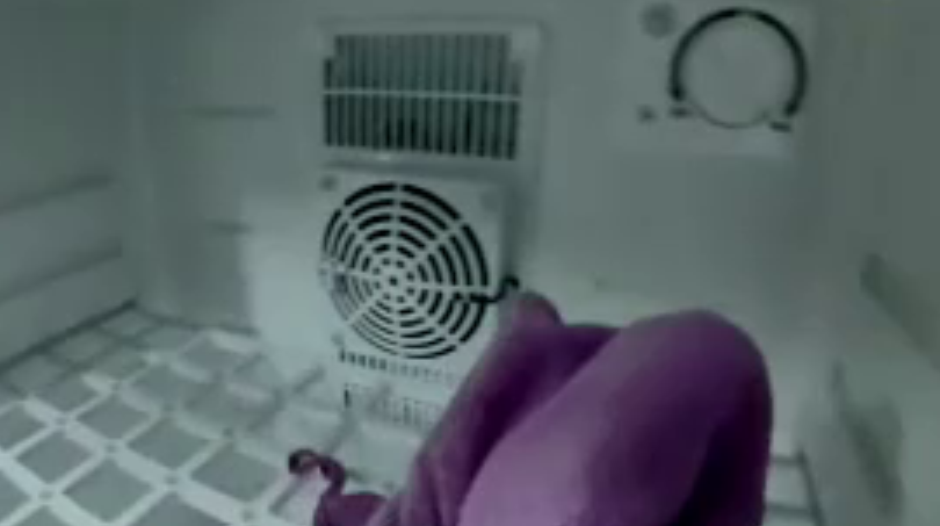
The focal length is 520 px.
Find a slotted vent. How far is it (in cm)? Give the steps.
Pixel: (398, 88)
Endpoints: (423, 33), (423, 155)
Apparent span = 155 - 33 = 122 px
Actual span ≈ 4.5 cm
Distance from the camera = focal length * actual span / apparent span = 520 * 4.5 / 122 = 19.2 cm
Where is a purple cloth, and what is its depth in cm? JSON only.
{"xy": [555, 485], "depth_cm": 8.3}
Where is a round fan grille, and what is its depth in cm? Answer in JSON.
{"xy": [398, 256], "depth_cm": 20.6}
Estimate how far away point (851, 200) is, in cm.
14.5
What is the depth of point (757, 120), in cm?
15.6
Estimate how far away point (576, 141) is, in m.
0.18
